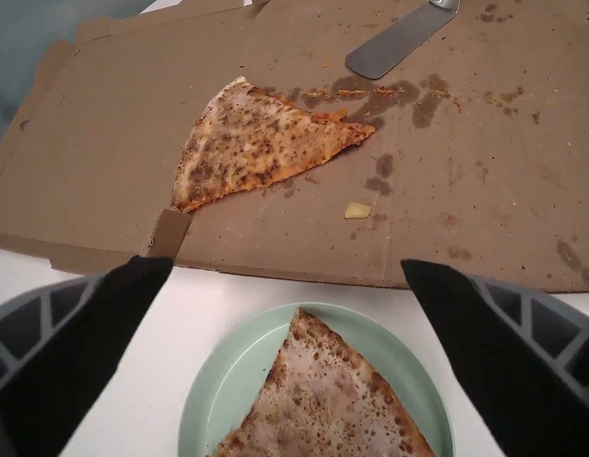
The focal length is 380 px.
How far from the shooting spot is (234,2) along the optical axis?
20.99 inches

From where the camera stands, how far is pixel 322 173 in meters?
0.34

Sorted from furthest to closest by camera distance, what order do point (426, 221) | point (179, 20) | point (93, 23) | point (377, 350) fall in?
point (93, 23) → point (179, 20) → point (426, 221) → point (377, 350)

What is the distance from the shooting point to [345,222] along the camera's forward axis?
0.31 m

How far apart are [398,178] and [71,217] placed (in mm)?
401

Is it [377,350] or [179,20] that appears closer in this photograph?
[377,350]

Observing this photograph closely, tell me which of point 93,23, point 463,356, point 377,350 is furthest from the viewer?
point 93,23

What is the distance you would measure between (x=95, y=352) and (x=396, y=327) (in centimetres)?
22.3

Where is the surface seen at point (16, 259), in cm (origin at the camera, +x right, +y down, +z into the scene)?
(-37.4, 5.0, 46.8)

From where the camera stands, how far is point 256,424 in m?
0.26

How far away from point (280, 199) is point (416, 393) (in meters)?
0.19

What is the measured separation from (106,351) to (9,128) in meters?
0.72

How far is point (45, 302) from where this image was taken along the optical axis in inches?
3.02

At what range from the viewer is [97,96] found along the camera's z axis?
1.843ft

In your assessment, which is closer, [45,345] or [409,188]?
[45,345]

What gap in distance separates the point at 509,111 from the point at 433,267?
0.864 feet

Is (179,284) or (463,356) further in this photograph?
(179,284)

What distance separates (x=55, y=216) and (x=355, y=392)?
0.44 meters

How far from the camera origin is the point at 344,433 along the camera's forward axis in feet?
0.77

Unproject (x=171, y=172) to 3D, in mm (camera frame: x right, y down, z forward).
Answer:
(-142, -61, 421)

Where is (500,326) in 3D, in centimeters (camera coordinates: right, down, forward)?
(4.1, 2.0, 7.4)

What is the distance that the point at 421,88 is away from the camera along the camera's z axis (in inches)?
13.41

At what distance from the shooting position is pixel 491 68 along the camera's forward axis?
12.62 inches
